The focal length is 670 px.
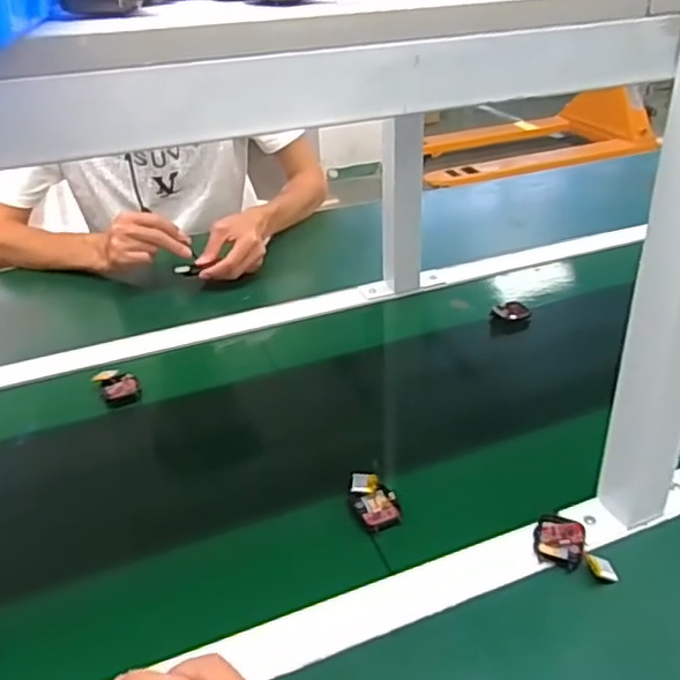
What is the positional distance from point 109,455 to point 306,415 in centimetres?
36.8

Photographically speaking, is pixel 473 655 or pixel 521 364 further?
pixel 521 364

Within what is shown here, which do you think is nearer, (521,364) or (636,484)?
(636,484)

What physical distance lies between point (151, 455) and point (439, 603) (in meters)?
0.83

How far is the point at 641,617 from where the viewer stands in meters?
0.50

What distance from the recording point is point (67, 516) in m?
1.28

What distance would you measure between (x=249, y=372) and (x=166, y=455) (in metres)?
0.21

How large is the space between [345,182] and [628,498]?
2.45 m

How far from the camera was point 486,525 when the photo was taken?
2.910 ft

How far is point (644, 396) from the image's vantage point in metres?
0.51

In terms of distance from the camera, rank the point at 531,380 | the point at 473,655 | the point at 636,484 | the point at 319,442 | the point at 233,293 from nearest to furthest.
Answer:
the point at 473,655 < the point at 636,484 < the point at 531,380 < the point at 233,293 < the point at 319,442

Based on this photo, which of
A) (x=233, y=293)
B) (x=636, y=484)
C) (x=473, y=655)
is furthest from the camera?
(x=233, y=293)

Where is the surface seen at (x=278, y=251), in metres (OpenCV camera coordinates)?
(-0.099, -0.149, 1.083)

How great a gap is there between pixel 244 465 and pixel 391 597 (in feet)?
2.51

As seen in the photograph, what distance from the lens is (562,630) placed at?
0.50 metres

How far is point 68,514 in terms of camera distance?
50.44 inches

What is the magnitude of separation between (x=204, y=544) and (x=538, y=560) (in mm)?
278

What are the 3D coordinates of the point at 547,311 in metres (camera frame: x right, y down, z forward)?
(0.256, -0.039, 0.826)

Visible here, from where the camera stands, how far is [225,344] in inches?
48.01

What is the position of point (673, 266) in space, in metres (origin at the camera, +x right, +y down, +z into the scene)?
(0.225, -0.052, 0.449)

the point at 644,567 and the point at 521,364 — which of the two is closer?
the point at 644,567

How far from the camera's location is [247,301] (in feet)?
3.08

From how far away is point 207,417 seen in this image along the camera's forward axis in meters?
1.25
